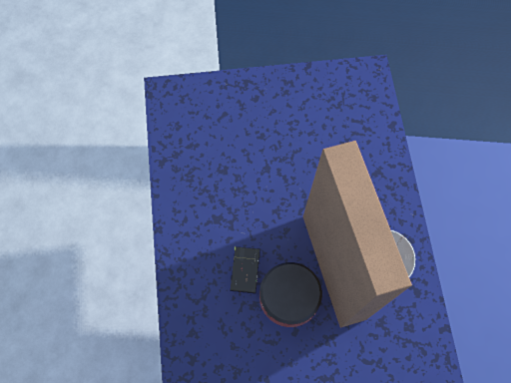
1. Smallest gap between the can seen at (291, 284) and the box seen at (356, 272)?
Around 0.012 metres.
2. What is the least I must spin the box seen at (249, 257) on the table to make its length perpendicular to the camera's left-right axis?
Around 3°.
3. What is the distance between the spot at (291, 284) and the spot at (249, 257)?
Around 0.077 metres.
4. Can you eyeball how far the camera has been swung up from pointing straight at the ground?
Around 21°.
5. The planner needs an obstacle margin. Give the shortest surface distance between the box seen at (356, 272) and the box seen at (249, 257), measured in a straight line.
Around 0.076 metres.
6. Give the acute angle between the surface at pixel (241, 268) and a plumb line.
Around 90°.
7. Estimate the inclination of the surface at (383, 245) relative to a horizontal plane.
Around 0°.
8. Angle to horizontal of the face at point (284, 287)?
Around 0°.
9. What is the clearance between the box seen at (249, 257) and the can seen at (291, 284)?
Around 0.005 metres.
